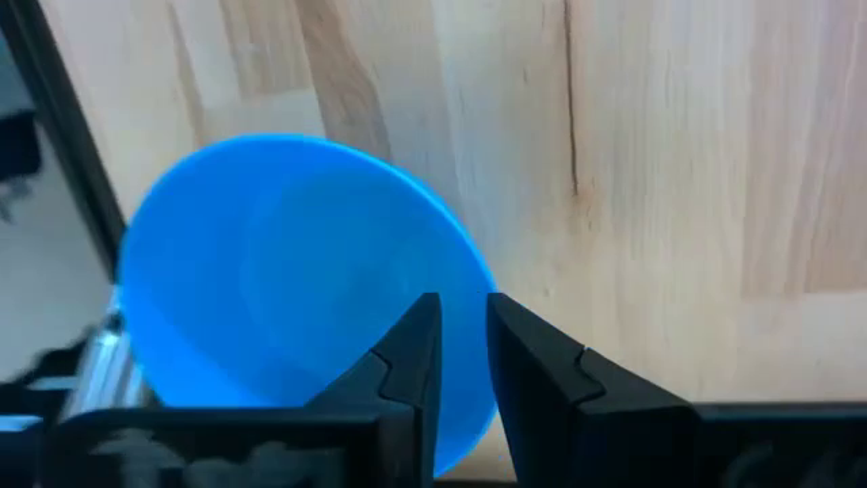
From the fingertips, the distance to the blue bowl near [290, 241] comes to 7 cm.
